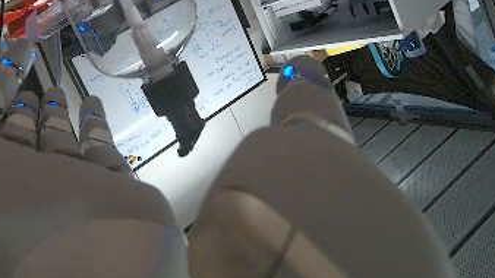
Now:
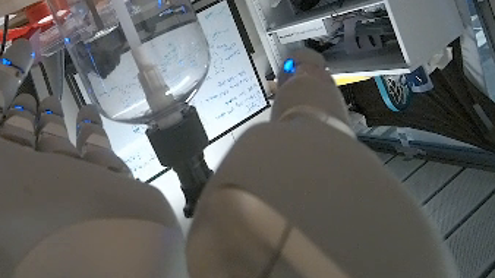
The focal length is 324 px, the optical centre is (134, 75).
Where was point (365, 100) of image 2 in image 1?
[360, 67]
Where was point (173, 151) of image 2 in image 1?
[166, 101]
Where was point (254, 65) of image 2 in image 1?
[249, 39]
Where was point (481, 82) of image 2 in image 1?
[473, 44]
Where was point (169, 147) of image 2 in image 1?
[162, 97]
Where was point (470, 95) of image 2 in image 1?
[463, 58]
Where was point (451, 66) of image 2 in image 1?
[444, 30]
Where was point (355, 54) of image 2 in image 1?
[349, 23]
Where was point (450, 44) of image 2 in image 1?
[442, 8]
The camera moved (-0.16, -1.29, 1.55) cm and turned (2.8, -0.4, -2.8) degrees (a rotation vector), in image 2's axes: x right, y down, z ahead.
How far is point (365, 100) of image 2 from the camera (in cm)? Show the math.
Match in image 1: (360, 67)
Lens distortion: small
Without the rotation = (360, 67) rotated by (-2.8, 0.4, 2.8) degrees = (363, 94)
Shift in y = 94 − 100 = -6 px, too small to triangulate
Depth ≈ 217.5 cm
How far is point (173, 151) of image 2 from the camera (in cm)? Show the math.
Match in image 1: (166, 101)
Lens distortion: small, but non-square pixels can throw off triangulation
Depth ≈ 17.2 cm
